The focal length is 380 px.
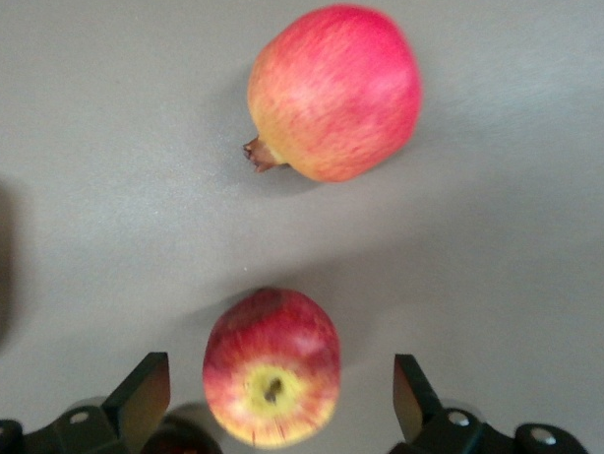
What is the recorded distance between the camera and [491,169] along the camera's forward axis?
0.219 meters

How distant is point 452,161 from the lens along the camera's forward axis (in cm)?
21.8

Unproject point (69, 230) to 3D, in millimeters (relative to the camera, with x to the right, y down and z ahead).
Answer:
(-137, 2, 223)

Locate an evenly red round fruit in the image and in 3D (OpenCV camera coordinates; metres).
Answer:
(333, 91), at (0.012, -0.051, 0.144)

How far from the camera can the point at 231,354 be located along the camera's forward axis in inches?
6.62

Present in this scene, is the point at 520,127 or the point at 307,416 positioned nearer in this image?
the point at 307,416

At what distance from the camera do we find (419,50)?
209mm

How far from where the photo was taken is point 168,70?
211mm

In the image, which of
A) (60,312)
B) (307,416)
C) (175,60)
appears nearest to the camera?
(307,416)

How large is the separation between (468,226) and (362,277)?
0.228 feet

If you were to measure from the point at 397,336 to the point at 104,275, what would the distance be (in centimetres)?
18.1

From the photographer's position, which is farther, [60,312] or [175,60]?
[60,312]

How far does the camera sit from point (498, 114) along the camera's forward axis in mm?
214

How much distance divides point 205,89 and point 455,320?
0.659ft

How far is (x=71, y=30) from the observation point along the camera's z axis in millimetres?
208

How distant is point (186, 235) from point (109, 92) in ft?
0.296

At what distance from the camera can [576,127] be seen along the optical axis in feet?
0.706

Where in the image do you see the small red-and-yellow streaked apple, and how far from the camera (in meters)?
(273,367), 0.168 meters

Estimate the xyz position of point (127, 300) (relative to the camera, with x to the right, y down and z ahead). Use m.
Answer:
(-0.105, 0.045, 0.229)
